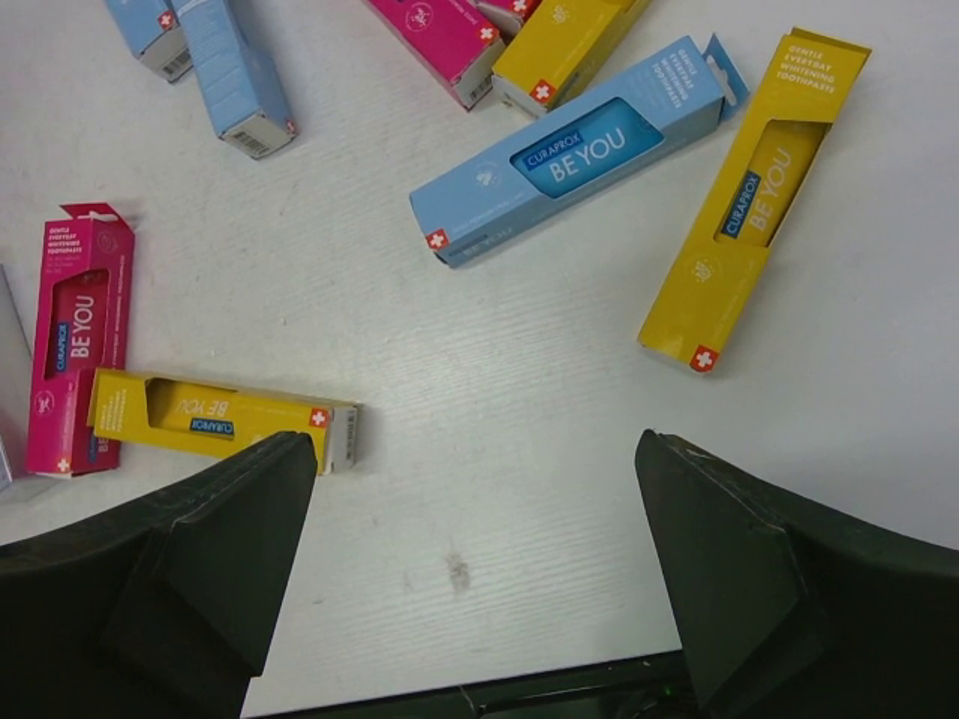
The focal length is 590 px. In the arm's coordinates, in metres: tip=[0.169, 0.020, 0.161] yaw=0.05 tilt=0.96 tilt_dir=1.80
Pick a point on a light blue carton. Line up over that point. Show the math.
Light blue carton: pixel (664, 104)
Where the gripper would land: (548, 413)
Error right in the image ≈ 0.059 m
Error up in the image ≈ 0.146 m
Image right, in the arm's axes = (cos(yaw), sin(yaw)) = (cos(0.05), sin(0.05)) = (0.999, 0.050)
Image up, in the arm's axes = (-sin(yaw), cos(yaw)) = (-0.050, 0.999)
Move = error right · image right + error up · image up = 0.059 · (0.999, 0.050) + 0.146 · (-0.050, 0.999) = (0.052, 0.149) m
New position = tip + move = (0.169, 0.020) + (0.052, 0.149) = (0.221, 0.169) m
Length of the move = √(0.052² + 0.149²) = 0.158 m
Lined up before moving (within 0.02 m)? 0.158 ≥ 0.02, so no
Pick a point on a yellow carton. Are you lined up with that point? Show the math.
Yellow carton: pixel (800, 96)
Where the gripper would land: (548, 413)
Error right in the image ≈ 0.117 m
Error up in the image ≈ 0.141 m
Image right, in the arm's axes = (cos(yaw), sin(yaw)) = (cos(0.05), sin(0.05)) = (0.999, 0.050)
Image up, in the arm's axes = (-sin(yaw), cos(yaw)) = (-0.050, 0.999)
Move = error right · image right + error up · image up = 0.117 · (0.999, 0.050) + 0.141 · (-0.050, 0.999) = (0.110, 0.147) m
New position = tip + move = (0.169, 0.020) + (0.110, 0.147) = (0.279, 0.167) m
Length of the move = √(0.110² + 0.147²) = 0.184 m
Lined up (within 0.02 m)? 0.184 ≥ 0.02, so no
